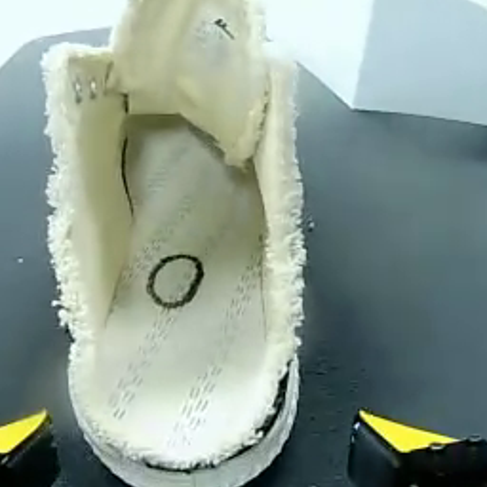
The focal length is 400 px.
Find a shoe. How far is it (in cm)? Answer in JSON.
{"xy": [170, 210], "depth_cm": 20.6}
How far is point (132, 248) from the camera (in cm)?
18.5
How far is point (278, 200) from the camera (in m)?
0.118
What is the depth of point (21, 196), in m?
0.230
